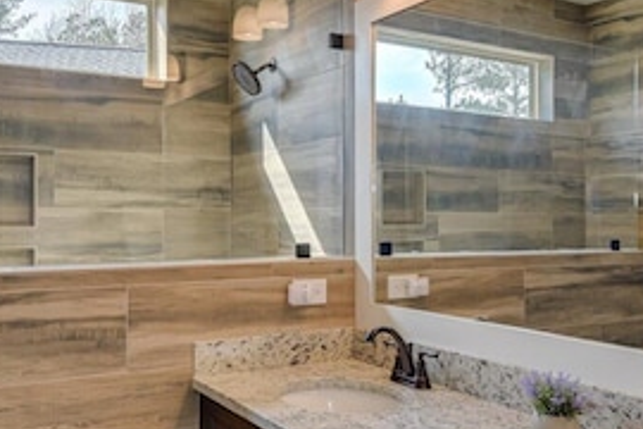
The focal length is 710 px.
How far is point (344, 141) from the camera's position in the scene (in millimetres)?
2625

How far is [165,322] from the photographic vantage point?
221cm

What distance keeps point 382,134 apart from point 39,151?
58.2 inches

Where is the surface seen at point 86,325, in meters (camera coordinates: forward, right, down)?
(2.10, -0.69, 0.32)

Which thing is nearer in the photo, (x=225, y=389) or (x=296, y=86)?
(x=225, y=389)

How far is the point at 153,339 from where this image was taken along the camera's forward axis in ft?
7.20

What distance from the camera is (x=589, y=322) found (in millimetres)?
1707

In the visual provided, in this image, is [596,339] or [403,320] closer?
[596,339]

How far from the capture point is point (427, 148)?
7.68 feet

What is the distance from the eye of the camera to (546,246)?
193 centimetres

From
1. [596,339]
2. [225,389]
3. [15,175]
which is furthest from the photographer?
[15,175]

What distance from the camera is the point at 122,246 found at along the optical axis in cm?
299

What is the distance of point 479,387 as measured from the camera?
6.56ft

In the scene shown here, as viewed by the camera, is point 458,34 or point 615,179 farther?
point 458,34

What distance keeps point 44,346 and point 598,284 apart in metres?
1.51

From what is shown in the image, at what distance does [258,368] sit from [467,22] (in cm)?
127

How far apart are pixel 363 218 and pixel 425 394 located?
70 centimetres

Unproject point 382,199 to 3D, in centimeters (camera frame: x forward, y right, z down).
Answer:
(244, 21, -5)

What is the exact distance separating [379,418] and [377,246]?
2.44 feet

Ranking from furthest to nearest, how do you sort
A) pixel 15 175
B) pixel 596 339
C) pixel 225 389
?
pixel 15 175, pixel 225 389, pixel 596 339

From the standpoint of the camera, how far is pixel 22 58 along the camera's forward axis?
2.84m

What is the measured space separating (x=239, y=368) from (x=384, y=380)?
0.47 metres

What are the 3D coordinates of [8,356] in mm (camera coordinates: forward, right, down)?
(2006, -874, 396)
